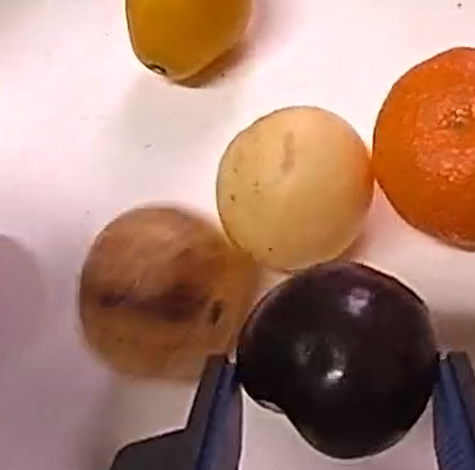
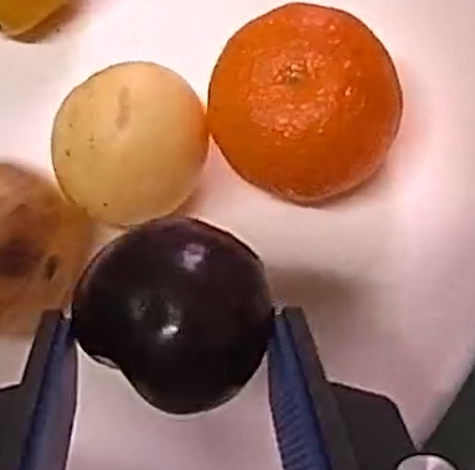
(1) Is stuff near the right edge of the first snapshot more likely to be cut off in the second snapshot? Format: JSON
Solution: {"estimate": "no"}
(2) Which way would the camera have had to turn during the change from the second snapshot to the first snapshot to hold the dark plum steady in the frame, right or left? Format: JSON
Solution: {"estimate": "right"}
